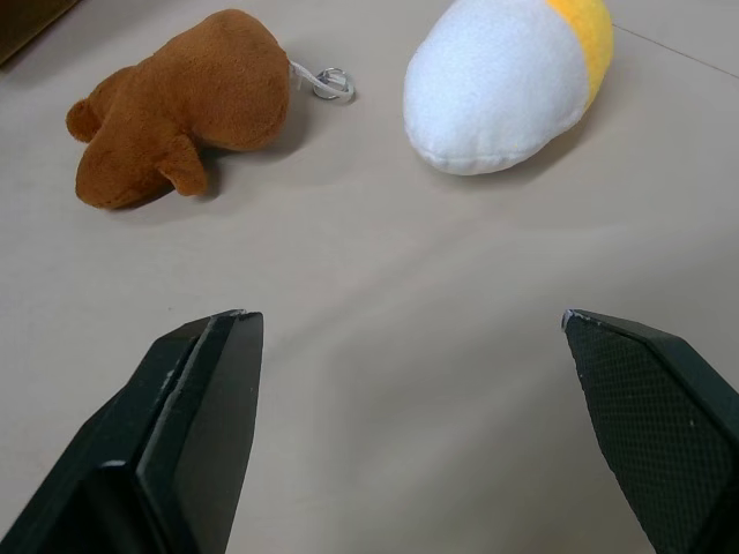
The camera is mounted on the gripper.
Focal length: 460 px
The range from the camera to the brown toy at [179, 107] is 7.1 in.
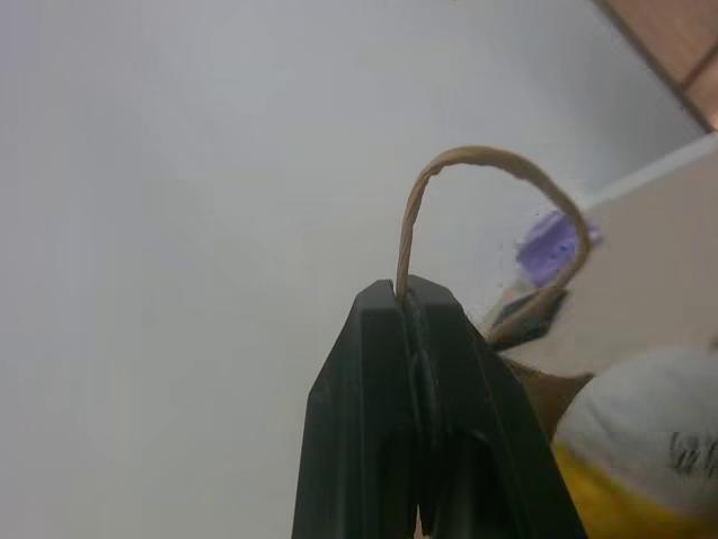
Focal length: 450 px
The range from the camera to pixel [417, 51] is 32.8 in.
